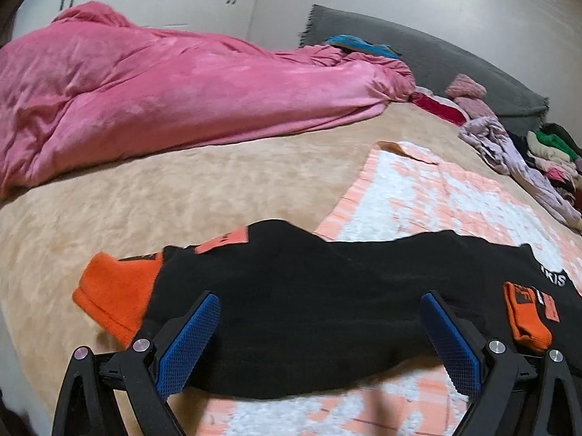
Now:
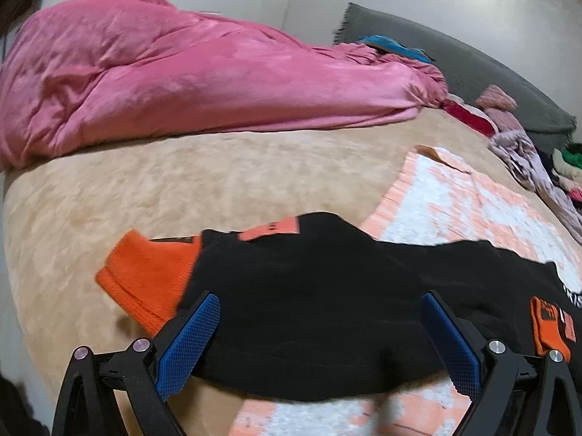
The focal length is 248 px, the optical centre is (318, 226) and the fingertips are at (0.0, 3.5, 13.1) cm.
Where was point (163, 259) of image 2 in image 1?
[129, 277]
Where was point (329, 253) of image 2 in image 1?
[277, 258]
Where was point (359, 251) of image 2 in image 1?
[311, 254]
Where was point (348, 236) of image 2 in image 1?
[297, 240]
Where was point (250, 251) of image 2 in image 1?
[206, 263]
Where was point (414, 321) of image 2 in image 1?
[381, 319]
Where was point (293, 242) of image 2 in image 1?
[242, 251]
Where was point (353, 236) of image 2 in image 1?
[302, 240]
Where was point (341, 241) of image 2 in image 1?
[290, 246]
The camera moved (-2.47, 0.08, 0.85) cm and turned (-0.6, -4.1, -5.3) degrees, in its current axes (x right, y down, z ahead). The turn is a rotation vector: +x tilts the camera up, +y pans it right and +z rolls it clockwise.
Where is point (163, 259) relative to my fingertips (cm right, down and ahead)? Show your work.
In image 1: (129, 277)
Lens distortion: too large to triangulate
Estimated depth ≈ 11.9 cm
Right of the camera ≈ -8.8 cm
Down from the camera ≈ 1.9 cm
From the fingertips = (right, down, depth) − fingertips = (-8.8, 1.9, 11.9) − (0.0, 3.5, 13.1) = (-8.8, -1.6, -1.2) cm
Between the fingers? no
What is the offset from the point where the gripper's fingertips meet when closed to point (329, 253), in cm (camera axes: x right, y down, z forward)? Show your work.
In image 1: (277, 258)
Lens distortion: small
Corrected for the turn = (277, 258) rotated by (0.6, 4.1, 5.3) degrees = (292, 252)
Shift in x = 292 − 329 = -37 px
Pixels from centre = 292 − 318 = -26 px
Depth = (focal length × move right − pixels from centre × move ahead) / shift = (248 × (-2.47) − (-26) × 0.85) / (-37) = (-612.56 − (-22.1)) / (-37) = -590.46 / (-37) = 16.0 cm
Right of the camera = (x − centre x) × depth / focal length = (329 − 318) × 16.0 / 248 = 0.7 cm
Down from the camera = (y − centre y) × depth / focal length = (253 − 226) × 16.0 / 248 = 1.7 cm
From the fingertips = (right, down, depth) − fingertips = (0.7, 1.7, 16.0) − (0.0, 3.5, 13.1) = (0.7, -1.8, 2.9) cm
Between the fingers? no
